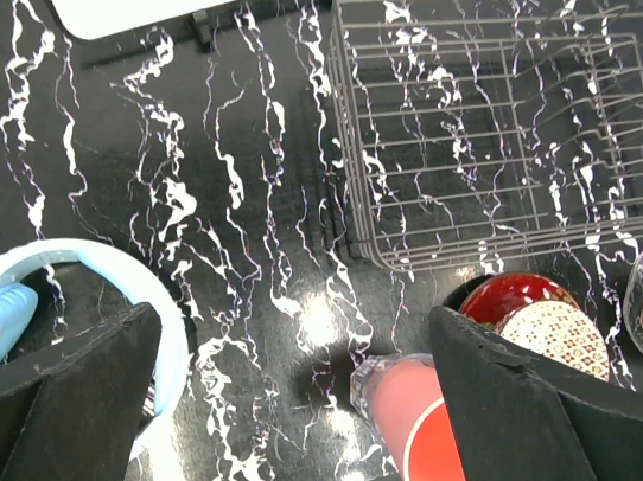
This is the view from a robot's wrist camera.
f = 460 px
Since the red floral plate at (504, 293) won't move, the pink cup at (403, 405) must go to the right in the image to meet it.
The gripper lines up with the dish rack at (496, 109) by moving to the right.
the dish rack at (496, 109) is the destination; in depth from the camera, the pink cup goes farther
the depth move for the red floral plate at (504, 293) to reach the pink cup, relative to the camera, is closer
